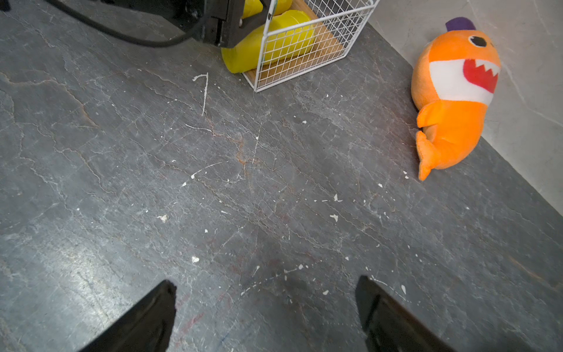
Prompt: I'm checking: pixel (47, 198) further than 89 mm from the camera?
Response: yes

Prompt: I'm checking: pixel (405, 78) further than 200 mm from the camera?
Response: yes

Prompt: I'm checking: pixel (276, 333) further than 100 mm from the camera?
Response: yes

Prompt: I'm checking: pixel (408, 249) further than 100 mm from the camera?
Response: yes

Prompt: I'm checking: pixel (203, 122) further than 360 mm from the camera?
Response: no

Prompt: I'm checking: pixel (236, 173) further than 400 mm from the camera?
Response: no

